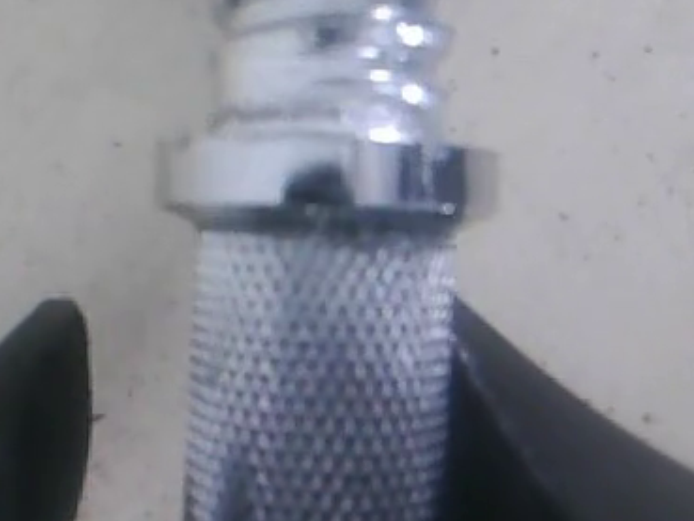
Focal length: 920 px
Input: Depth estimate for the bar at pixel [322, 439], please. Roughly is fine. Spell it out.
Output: eight centimetres
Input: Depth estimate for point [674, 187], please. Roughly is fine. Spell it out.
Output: fourteen centimetres
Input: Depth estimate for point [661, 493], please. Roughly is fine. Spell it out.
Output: eight centimetres
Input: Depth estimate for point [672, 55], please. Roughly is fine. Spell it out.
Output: fourteen centimetres
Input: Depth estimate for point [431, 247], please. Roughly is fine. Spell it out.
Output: nine centimetres
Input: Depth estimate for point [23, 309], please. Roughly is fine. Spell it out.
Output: thirteen centimetres
